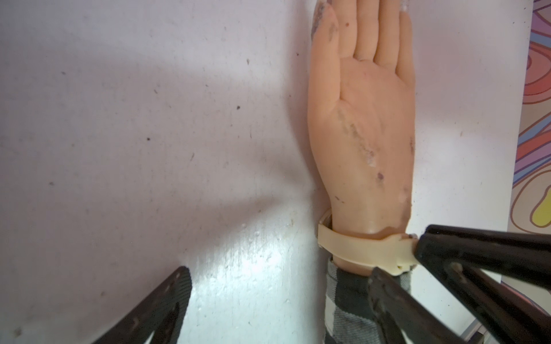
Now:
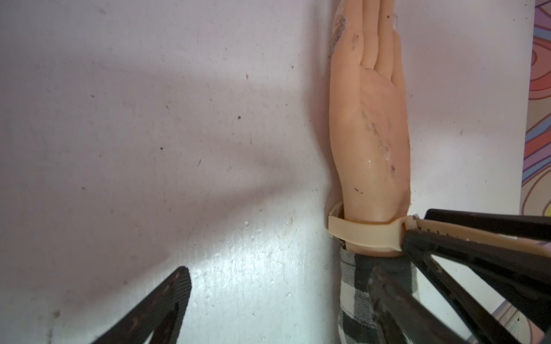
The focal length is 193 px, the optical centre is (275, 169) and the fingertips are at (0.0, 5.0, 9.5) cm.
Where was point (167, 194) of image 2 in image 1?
[154, 192]
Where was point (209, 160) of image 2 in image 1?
[203, 154]
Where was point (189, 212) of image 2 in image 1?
[180, 213]
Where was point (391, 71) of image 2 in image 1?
[395, 62]
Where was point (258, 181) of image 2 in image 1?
[257, 178]
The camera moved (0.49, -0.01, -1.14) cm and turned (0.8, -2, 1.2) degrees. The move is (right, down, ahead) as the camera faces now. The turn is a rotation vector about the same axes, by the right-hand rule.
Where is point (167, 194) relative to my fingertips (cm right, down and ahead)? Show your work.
Same point in image 1: (154, 192)
Lens distortion: small
Without the rotation = (154, 192) rotated by (-0.8, 2, -1.2) degrees = (163, 197)
Shift in x = 163 - 167 = -4 px, too small to triangulate
Depth ~ 10.3 cm
Right of the camera = (x - centre x) * depth / focal length = (167 - 275) * 10.3 / 193 = -5.8 cm
Down from the camera = (y - centre y) * depth / focal length = (194 - 169) * 10.3 / 193 = 1.3 cm
Offset = (right, down, depth) - fingertips = (-5.8, 1.3, 10.3) - (0.0, 5.0, 9.5) = (-5.8, -3.7, 0.8) cm
Between the fingers? no
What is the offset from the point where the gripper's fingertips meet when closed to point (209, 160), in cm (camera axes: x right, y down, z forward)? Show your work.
Same point in image 1: (203, 154)
Lens distortion: small
Without the rotation = (203, 154) rotated by (-0.8, 2, -1.2) degrees = (210, 158)
Shift in y = 158 - 160 = -2 px, too small to triangulate
Depth ~ 11.1 cm
Right of the camera = (x - centre x) * depth / focal length = (209 - 275) * 11.1 / 193 = -3.8 cm
Down from the camera = (y - centre y) * depth / focal length = (160 - 169) * 11.1 / 193 = -0.5 cm
Offset = (right, down, depth) - fingertips = (-3.8, -0.5, 11.1) - (0.0, 5.0, 9.5) = (-3.8, -5.5, 1.6) cm
Between the fingers? no
